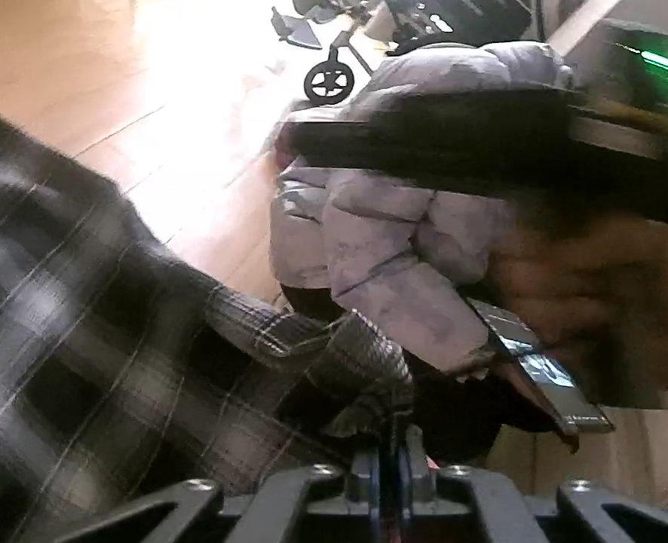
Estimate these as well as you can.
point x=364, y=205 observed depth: 73.4 centimetres
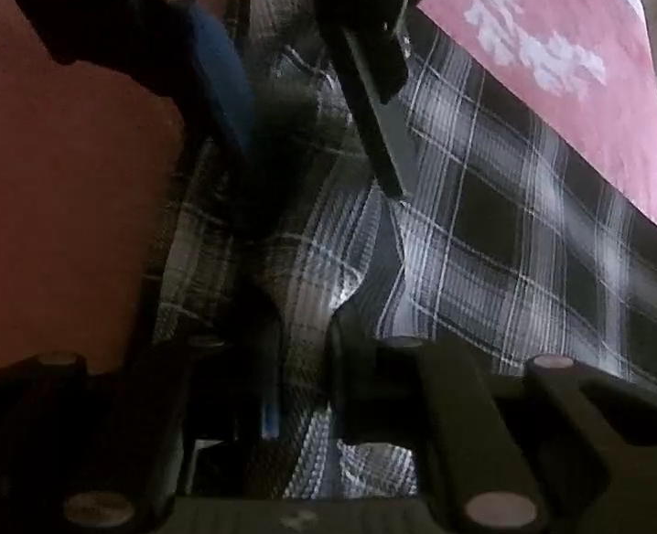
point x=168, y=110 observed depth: 18.6 centimetres
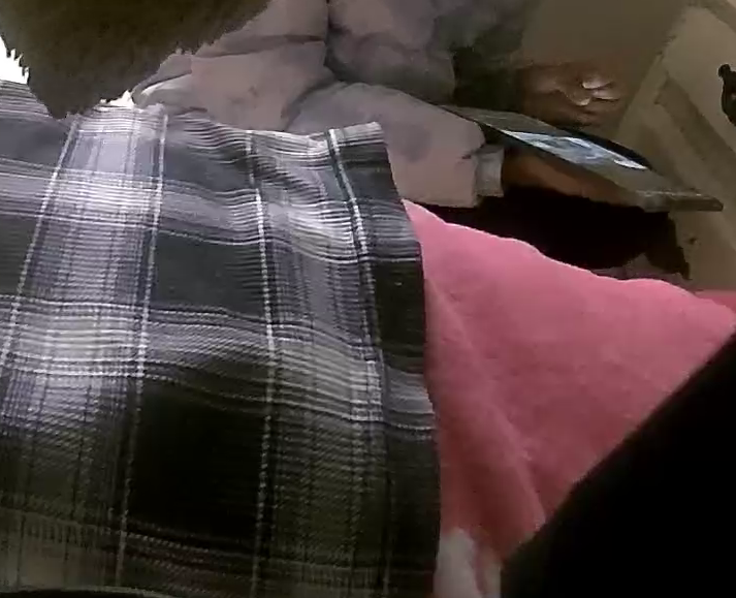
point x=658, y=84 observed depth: 122.1 centimetres
